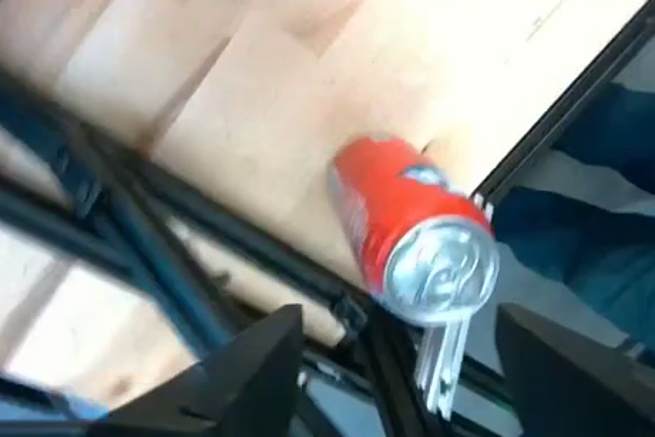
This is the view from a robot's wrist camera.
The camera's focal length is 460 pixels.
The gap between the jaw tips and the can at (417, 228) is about 3.6 in.
